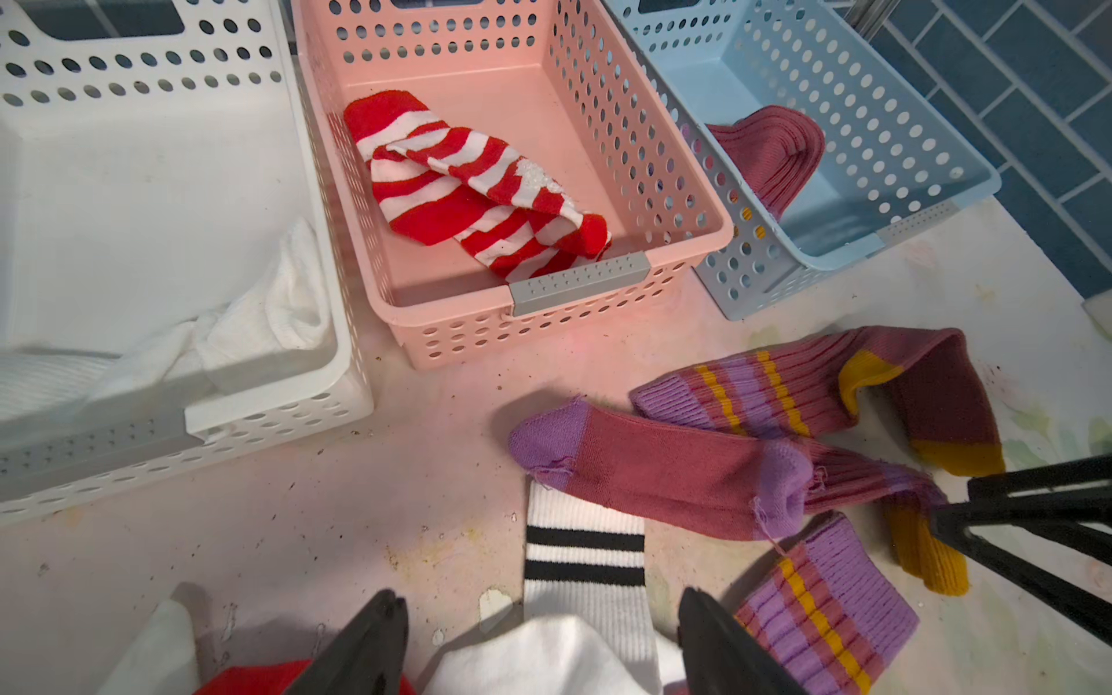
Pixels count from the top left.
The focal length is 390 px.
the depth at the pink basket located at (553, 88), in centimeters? 37.6
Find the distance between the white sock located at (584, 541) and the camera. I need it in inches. 9.2
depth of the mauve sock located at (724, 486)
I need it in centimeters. 23.7
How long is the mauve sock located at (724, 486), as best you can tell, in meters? 0.175
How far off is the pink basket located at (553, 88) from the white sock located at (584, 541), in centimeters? 38.0
